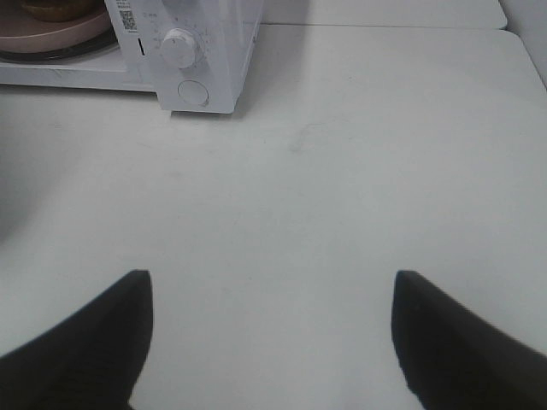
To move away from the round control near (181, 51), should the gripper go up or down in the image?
Down
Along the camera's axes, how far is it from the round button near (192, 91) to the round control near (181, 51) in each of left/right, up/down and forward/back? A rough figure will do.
Left: 0 cm / up: 3 cm / back: 6 cm
